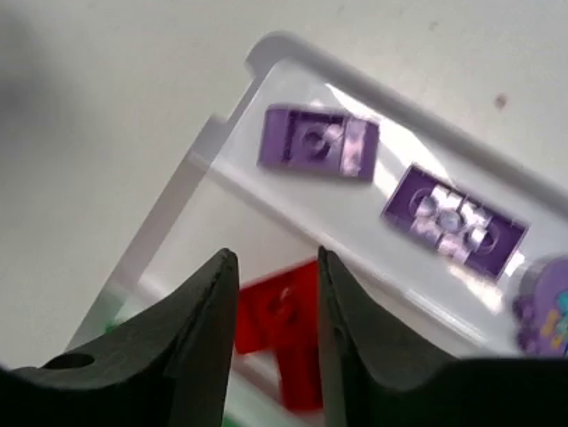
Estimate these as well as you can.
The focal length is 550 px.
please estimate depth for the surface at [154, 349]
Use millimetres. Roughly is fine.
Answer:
approximately 82 mm
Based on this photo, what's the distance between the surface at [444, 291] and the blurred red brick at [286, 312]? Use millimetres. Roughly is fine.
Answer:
approximately 86 mm
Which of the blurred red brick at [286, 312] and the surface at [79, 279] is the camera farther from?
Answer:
the surface at [79, 279]
